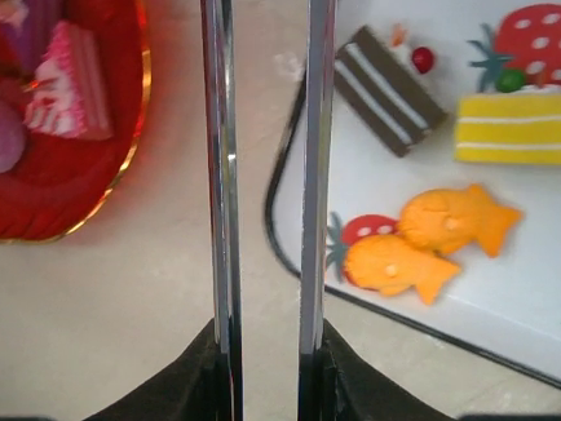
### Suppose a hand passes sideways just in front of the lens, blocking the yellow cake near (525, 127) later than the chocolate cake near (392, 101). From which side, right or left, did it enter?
left

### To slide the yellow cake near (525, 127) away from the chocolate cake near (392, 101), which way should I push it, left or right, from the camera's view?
right

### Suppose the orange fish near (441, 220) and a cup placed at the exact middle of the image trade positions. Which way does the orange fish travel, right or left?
left

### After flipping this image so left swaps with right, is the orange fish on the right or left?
left

